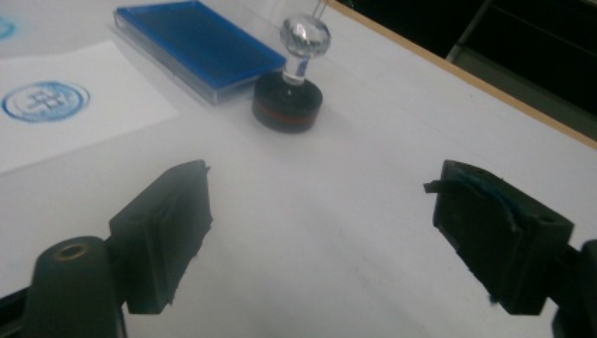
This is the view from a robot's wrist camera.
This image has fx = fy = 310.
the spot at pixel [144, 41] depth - 10 inches
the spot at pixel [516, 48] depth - 54 inches
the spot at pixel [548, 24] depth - 50 inches
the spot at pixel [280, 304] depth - 6 inches
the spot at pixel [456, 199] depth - 3 inches
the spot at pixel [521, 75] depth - 55 inches
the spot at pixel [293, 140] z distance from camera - 9 inches
